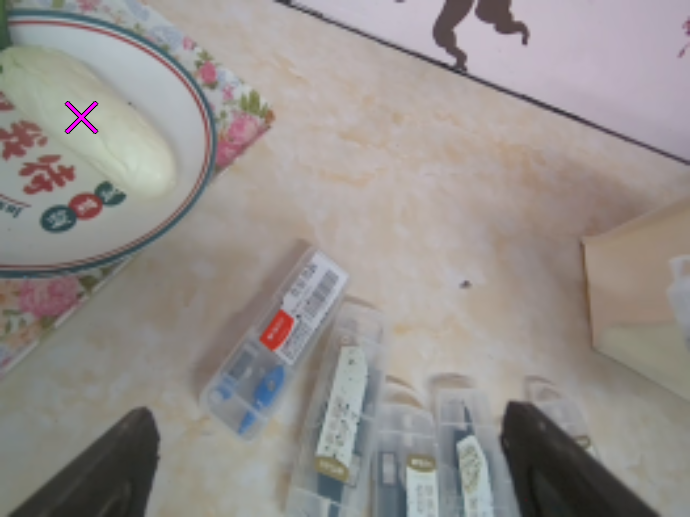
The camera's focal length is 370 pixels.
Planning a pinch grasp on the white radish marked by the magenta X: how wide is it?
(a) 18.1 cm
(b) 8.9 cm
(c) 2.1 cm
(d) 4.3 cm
(d)
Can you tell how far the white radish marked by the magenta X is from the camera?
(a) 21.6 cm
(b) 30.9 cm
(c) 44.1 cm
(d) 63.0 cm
(a)
